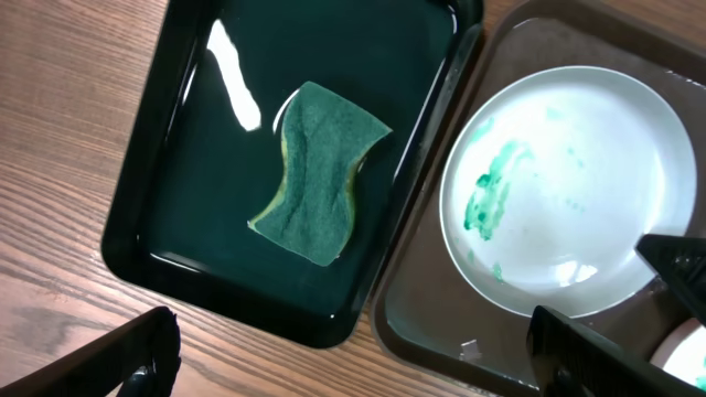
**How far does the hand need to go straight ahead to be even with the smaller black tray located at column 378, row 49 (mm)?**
213 mm.

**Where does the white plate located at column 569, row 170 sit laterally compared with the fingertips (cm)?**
Right 16.8 cm.

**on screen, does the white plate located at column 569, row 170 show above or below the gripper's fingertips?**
Above.

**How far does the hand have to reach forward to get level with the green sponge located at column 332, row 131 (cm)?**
16.7 cm.

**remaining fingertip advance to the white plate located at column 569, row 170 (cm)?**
18.8 cm.

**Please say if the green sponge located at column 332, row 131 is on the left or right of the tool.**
Left.

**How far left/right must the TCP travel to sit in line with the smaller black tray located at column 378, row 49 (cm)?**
Right 1.8 cm.

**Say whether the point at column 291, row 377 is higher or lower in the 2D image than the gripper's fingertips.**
Lower.

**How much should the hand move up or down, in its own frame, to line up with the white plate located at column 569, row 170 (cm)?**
Down 2.9 cm.

